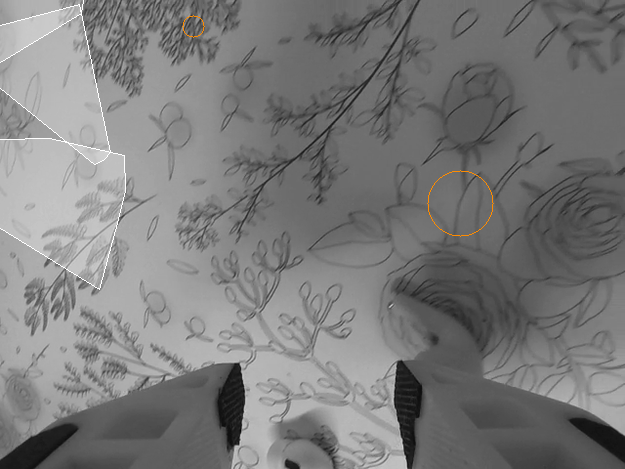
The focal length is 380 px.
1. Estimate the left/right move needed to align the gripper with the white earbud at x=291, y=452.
left: 0.009 metres
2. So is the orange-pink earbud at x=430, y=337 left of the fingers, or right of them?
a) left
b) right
b
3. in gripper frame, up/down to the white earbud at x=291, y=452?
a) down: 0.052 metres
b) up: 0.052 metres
a
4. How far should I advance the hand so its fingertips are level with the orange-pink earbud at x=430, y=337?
0.017 metres
